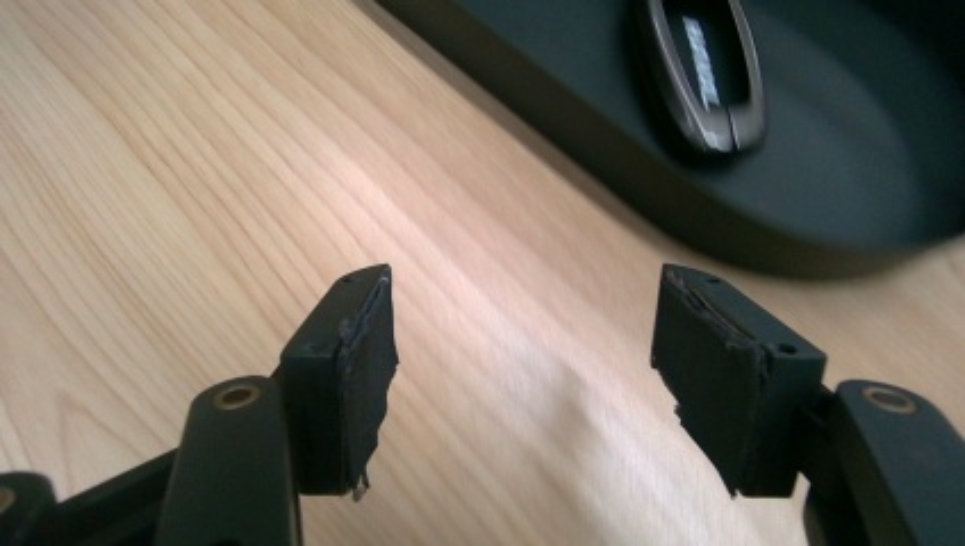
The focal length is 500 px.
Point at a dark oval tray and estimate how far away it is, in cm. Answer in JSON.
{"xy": [843, 199], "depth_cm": 17.2}
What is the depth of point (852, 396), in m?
0.063
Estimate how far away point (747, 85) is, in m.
0.170
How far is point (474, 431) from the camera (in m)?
0.141
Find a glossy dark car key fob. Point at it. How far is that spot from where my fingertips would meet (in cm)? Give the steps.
Where the fingertips would meet: at (520, 301), depth ≈ 11.2 cm
Glossy dark car key fob: at (695, 30), depth ≈ 17.7 cm
Forward = object depth - fingertip depth = 17.7 - 11.2 = 6.5 cm
Right of the fingertips ≈ 6.8 cm
Down from the fingertips ≈ -9.3 cm
Distance = sqrt(forward^2 + right^2 + down^2) = sqrt(6.5^2 + 6.8^2 + (-9.3)^2) = 13.2 cm
